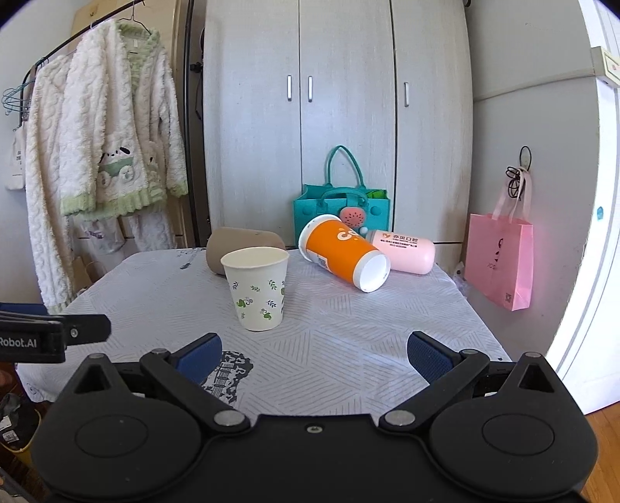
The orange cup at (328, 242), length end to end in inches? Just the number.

6.0

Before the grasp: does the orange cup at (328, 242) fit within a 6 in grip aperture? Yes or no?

Yes

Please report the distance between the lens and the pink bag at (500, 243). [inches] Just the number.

31.1

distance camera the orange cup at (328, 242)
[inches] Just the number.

16.7

